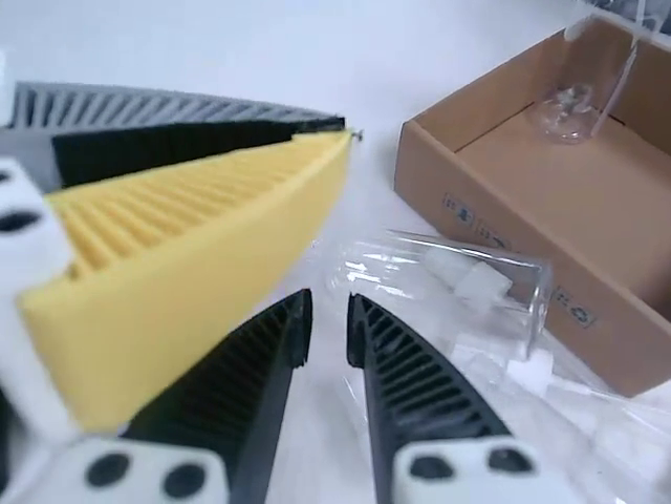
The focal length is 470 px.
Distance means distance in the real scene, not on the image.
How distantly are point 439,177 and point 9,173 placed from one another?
19.8cm

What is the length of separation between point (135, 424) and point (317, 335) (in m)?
0.15

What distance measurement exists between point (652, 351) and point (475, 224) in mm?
90

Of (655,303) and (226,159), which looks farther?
(655,303)

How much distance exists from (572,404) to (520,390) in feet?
0.08

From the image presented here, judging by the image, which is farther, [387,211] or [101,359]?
[387,211]

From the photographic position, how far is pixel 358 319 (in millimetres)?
125

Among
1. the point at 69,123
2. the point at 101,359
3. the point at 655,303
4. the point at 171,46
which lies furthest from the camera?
the point at 171,46

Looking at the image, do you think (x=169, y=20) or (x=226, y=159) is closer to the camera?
(x=226, y=159)

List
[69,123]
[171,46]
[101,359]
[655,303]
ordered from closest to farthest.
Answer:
1. [101,359]
2. [69,123]
3. [655,303]
4. [171,46]

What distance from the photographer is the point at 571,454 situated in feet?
0.65

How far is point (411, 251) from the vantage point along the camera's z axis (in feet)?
0.86

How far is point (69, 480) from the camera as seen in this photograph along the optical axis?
0.224 ft

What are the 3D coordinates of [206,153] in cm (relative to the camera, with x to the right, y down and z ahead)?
(-2.9, -2.0, 9.7)

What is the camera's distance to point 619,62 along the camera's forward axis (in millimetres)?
249

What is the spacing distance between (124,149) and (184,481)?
0.06m

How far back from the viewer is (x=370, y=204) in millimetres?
281

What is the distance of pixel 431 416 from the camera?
91 mm

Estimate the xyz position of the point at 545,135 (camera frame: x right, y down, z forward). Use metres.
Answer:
(0.126, -0.073, 0.300)

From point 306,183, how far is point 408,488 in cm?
5.4

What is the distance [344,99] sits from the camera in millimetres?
338

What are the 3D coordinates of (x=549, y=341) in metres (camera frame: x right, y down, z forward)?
(0.097, 0.043, 0.227)

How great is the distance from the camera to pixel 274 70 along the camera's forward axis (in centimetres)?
36.1
